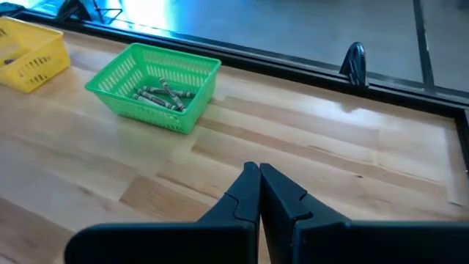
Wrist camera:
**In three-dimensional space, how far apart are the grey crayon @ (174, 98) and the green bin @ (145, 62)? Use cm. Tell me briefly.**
Around 8.8 centimeters.

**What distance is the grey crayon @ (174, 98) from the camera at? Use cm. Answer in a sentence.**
It's about 35.4 centimeters away.

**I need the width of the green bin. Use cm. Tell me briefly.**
Best guess: 15.4 centimeters.

